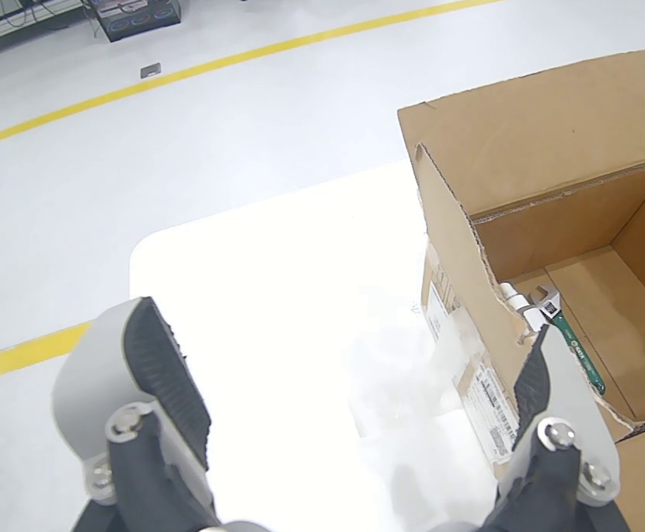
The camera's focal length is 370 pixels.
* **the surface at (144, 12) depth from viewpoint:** 8.0ft
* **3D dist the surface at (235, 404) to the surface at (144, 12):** 9.2ft
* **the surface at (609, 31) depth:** 6.2ft
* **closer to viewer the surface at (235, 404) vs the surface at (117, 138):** the surface at (235, 404)
